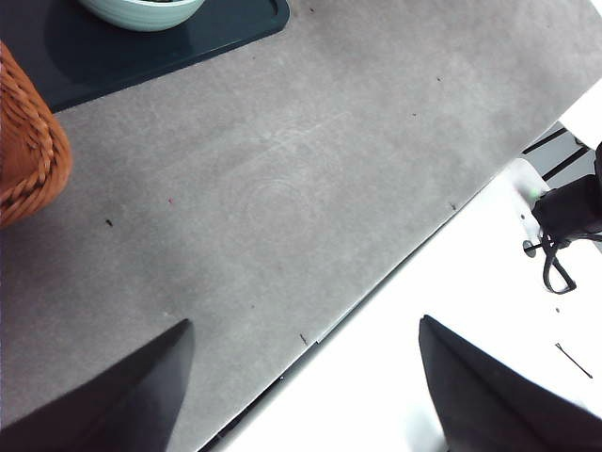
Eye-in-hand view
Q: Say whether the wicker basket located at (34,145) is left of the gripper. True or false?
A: true
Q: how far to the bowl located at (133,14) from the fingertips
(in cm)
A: About 28.6 cm straight-line.
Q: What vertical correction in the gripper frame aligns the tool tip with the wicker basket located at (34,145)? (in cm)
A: Shift 3.2 cm up.
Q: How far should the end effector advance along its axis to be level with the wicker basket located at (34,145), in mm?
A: Estimated 120 mm.
